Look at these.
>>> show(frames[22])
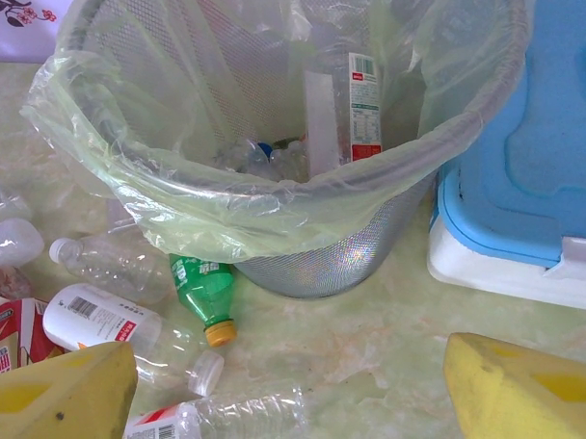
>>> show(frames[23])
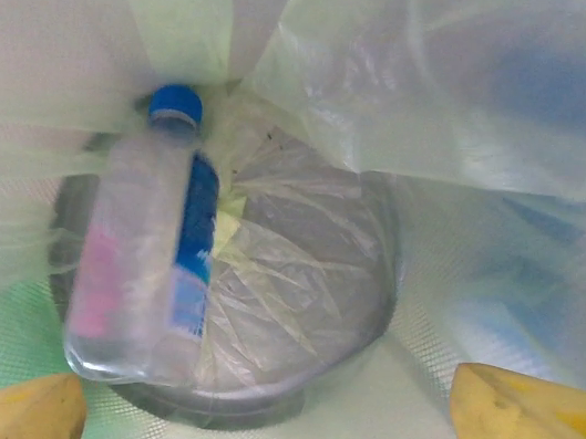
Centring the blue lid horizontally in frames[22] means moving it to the left.
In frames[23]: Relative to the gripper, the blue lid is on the left.
